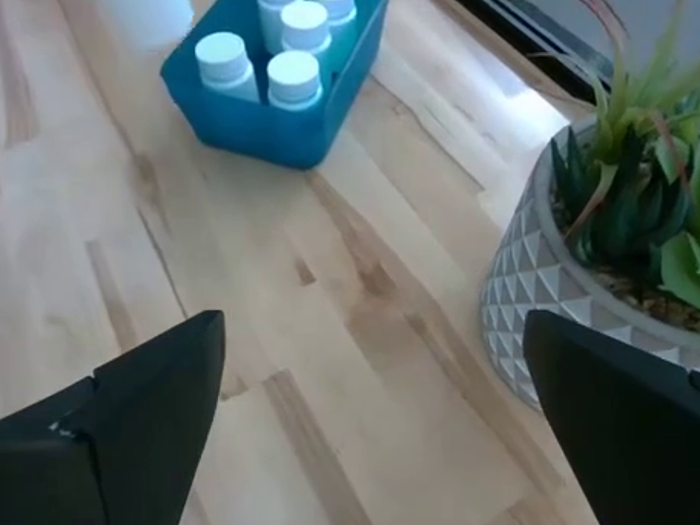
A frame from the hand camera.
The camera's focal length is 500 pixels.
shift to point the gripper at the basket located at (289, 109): 1.8 inches left; 1.1 inches up.
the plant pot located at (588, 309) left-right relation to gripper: Right.
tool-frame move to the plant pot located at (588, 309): 3.4 inches right; 1.3 inches down; 3.1 inches forward.
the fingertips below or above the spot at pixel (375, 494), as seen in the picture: Above.
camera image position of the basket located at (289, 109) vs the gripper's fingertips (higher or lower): Higher.
